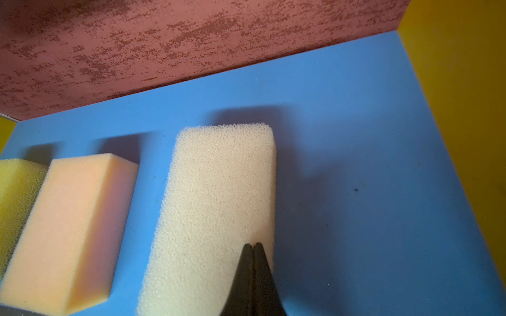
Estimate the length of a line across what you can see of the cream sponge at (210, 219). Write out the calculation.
Actual size ≈ 7.0 cm
Edges: (158, 218), (274, 221)
Size in pixels = √((274 - 158)² + (221 - 218)²) = 116 px
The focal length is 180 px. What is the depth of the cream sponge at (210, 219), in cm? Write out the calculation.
Depth = focal length × actual size / size in pixels = 180 × 7.0 / 116 = 10.9 cm
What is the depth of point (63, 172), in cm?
14.9
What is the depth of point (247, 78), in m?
0.167
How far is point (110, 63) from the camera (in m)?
0.312
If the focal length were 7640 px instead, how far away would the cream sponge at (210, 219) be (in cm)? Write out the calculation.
Depth = focal length × actual size / size in pixels = 7640 × 7.0 / 116 = 461.0 cm
